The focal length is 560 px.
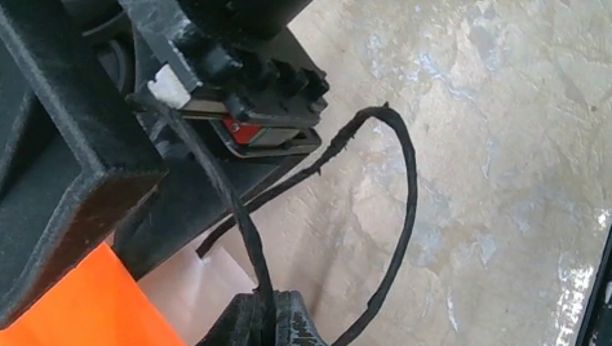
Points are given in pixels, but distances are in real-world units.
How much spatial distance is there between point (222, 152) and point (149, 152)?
65 mm

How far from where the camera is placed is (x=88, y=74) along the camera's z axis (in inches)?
4.49

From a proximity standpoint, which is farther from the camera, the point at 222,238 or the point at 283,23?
the point at 222,238

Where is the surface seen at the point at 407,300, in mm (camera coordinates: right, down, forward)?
(53, 67, 289)

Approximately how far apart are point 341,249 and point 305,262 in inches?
0.82

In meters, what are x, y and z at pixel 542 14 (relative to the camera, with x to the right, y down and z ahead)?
(0.139, -0.093, 0.334)

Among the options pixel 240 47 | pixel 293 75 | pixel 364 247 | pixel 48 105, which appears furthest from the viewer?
pixel 364 247

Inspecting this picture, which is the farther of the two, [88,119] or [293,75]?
[293,75]

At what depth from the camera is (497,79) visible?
0.323 metres

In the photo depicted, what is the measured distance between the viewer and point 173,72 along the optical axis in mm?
111

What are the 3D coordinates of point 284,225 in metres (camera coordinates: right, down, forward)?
(-0.012, 0.029, 0.308)

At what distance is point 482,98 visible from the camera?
12.62 inches

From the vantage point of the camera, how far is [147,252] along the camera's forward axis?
19.4 centimetres

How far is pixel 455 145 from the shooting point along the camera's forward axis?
31.3 centimetres

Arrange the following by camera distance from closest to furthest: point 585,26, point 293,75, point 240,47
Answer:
point 240,47 < point 293,75 < point 585,26

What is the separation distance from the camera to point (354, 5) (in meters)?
0.349

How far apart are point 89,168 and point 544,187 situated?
0.261 m

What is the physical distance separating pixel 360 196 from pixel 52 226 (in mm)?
211

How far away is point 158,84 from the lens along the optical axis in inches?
4.45

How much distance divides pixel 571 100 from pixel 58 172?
0.927 ft

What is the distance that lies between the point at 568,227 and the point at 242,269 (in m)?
0.176

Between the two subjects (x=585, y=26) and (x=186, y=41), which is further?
(x=585, y=26)

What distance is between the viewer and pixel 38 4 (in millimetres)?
115
